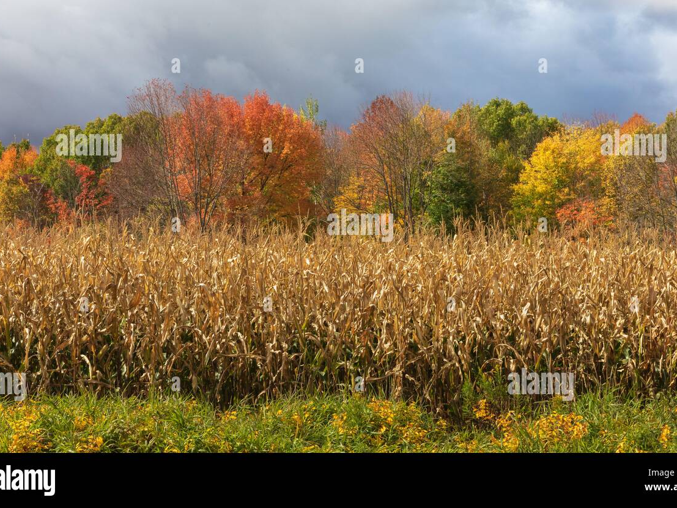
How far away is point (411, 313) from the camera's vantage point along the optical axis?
5.88m

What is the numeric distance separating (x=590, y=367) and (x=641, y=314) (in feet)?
2.86

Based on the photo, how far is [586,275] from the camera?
6.81m

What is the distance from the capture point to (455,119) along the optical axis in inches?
1648

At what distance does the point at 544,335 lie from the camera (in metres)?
5.53

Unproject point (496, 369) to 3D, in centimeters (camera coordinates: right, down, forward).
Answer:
(144, 105, 540)

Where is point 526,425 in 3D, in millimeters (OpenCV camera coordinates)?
(1602, 1459, 5019)

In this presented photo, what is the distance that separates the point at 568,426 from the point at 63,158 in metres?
46.6

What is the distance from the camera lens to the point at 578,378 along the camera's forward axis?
18.4ft

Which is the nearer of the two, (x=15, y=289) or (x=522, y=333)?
(x=522, y=333)

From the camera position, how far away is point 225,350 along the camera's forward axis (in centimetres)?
564

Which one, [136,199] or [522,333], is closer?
[522,333]

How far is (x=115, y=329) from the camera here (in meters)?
5.85

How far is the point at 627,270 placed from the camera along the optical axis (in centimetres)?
699

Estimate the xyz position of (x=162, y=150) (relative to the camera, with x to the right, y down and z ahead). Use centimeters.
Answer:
(-753, -444, 2584)

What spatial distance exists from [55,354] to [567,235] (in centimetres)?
750

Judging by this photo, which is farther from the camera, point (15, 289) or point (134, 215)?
point (134, 215)

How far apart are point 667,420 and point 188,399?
4.18 meters

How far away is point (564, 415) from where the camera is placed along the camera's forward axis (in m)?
4.99

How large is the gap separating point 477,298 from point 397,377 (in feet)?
4.16

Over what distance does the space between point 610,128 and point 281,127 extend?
24604 mm
